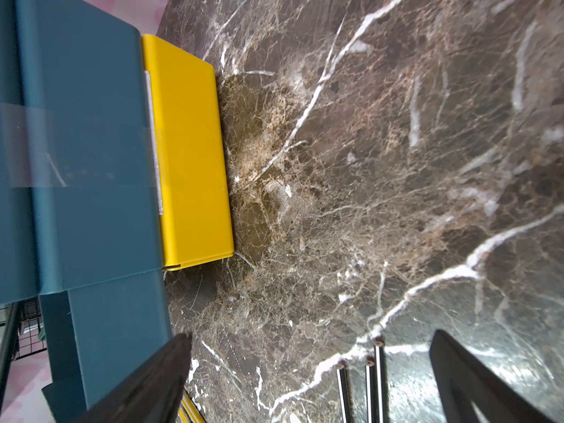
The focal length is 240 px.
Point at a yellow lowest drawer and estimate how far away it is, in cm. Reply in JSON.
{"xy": [179, 77], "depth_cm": 23.8}
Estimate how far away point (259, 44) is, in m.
0.238
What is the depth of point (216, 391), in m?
0.313
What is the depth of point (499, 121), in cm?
13.3
